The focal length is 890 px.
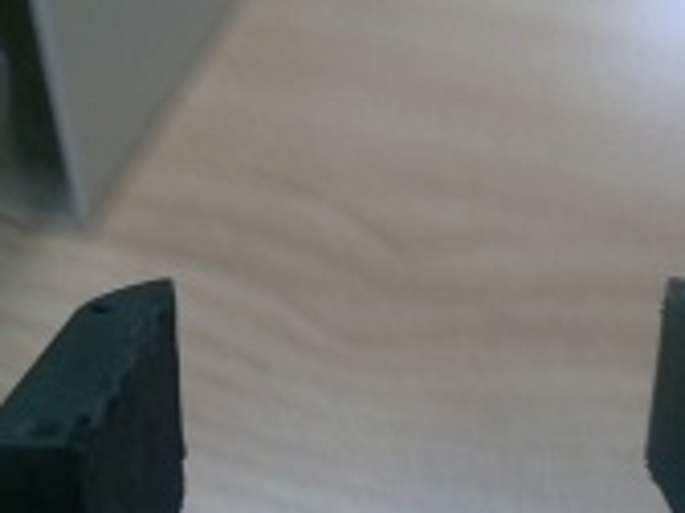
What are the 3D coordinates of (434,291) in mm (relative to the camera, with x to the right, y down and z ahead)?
(18, 7, 179)

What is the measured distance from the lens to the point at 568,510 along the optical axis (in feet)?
0.49

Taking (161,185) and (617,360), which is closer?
(617,360)

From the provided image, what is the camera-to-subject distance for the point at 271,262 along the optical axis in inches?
7.32

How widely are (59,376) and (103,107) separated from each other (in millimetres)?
121

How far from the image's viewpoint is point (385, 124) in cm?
21.1

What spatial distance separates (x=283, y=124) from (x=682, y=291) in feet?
0.43

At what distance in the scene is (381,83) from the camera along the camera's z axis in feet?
0.72

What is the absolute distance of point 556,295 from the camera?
0.18m

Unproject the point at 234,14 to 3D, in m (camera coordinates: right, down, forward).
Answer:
(-0.029, -0.065, 0.241)

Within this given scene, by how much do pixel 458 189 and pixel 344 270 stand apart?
33mm

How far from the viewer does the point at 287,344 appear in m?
0.17

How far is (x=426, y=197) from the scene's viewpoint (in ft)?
0.64

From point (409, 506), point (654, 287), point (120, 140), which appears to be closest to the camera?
point (409, 506)

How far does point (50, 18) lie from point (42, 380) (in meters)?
0.11

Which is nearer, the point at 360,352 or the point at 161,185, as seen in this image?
the point at 360,352

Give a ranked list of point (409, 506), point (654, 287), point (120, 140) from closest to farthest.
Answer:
point (409, 506) → point (654, 287) → point (120, 140)

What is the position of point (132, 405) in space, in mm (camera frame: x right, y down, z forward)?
(-19, 14, 81)

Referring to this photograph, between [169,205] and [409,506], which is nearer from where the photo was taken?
[409,506]

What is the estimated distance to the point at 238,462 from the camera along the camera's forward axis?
0.16m

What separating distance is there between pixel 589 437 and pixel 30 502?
0.11 m

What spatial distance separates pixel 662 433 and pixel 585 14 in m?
0.15

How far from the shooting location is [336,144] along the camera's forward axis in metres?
0.21
